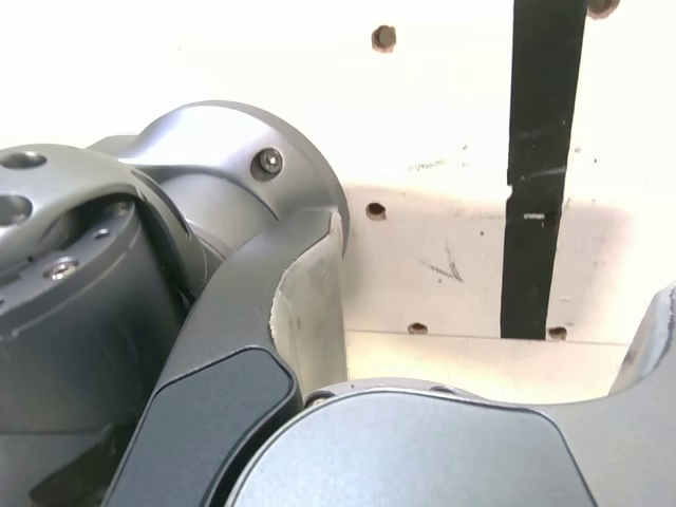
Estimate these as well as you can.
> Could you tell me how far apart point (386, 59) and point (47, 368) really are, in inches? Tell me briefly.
About 5.2 inches.
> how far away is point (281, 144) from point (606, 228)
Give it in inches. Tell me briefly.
Roughly 5.1 inches in a straight line.
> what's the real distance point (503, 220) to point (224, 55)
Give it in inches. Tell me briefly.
Roughly 5.0 inches.
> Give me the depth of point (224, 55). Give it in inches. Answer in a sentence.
It's 6.1 inches away.
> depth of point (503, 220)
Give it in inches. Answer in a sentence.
It's roughly 6.6 inches from the lens.
